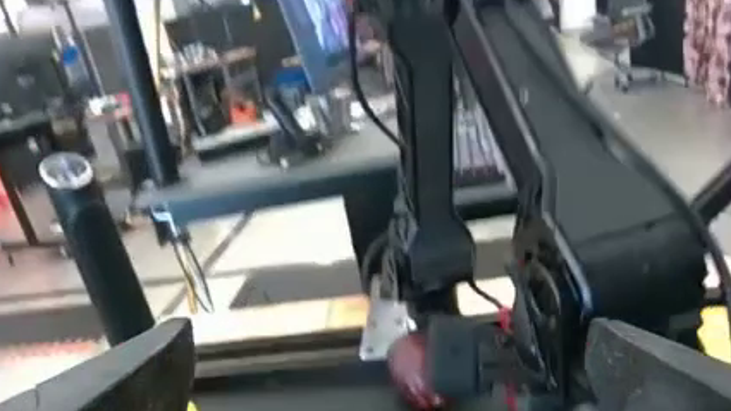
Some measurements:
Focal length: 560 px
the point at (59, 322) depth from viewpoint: 2908 mm
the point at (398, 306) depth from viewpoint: 666 mm
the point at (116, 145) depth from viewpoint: 4431 mm
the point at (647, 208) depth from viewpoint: 247 mm
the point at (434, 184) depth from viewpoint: 488 mm
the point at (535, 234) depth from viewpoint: 253 mm
